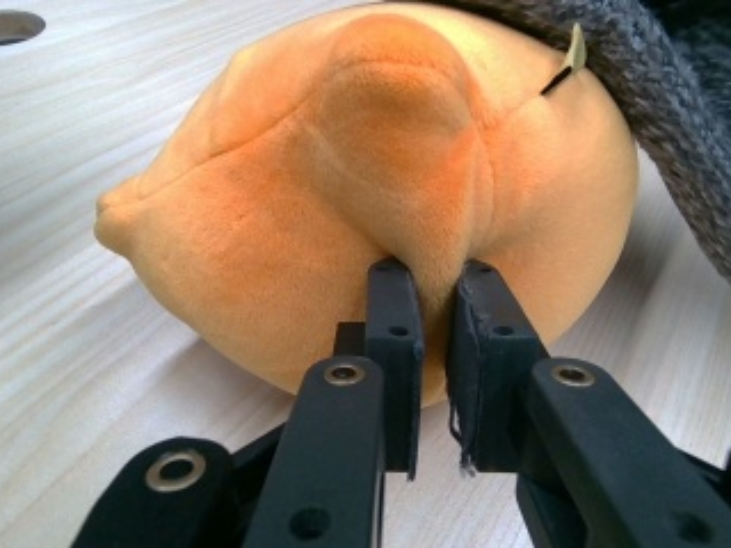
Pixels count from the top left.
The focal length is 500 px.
**Question:** Can you tell if pixel 629,74 is more than 300 millimetres away from the camera?
**Answer:** No.

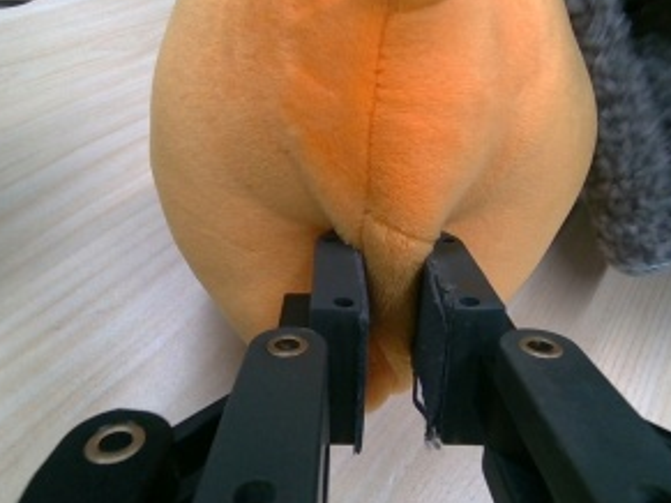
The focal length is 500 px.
**Question:** Can you tell if pixel 561,65 is more than 50 millimetres away from the camera?
**Answer:** Yes.

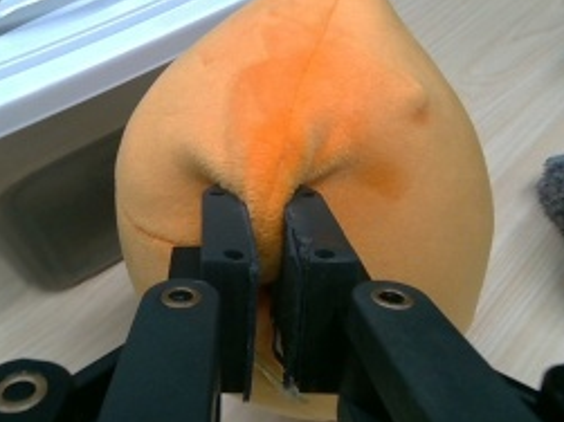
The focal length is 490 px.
**Question:** Can you tell if pixel 302,230 is more than 200 millimetres away from the camera?
**Answer:** No.

